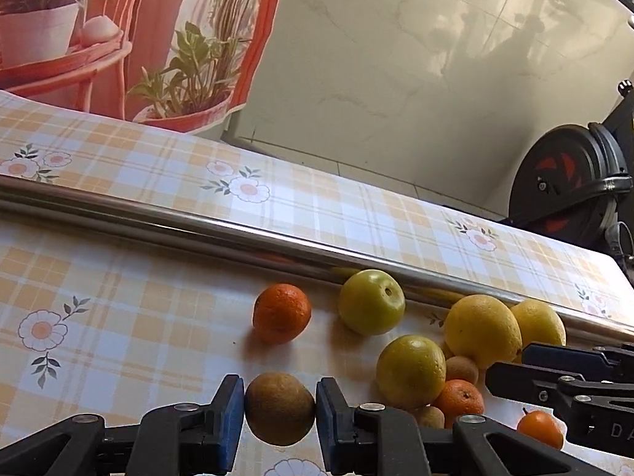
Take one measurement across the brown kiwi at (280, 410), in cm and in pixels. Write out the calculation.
Real size ~ 2.2 cm
Edge pixels: (280, 373), (280, 446)
Size in the image = 446 - 373 = 73 px
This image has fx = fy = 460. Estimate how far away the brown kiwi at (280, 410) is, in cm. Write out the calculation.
Depth = focal length * real size / size in the image = 460 * 2.2 / 73 = 13.9 cm
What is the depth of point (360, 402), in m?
0.290
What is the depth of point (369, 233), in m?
0.432
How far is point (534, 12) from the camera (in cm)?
113.7
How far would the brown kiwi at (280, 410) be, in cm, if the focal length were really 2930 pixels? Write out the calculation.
Depth = focal length * real size / size in the image = 2930 * 2.2 / 73 = 88.3 cm
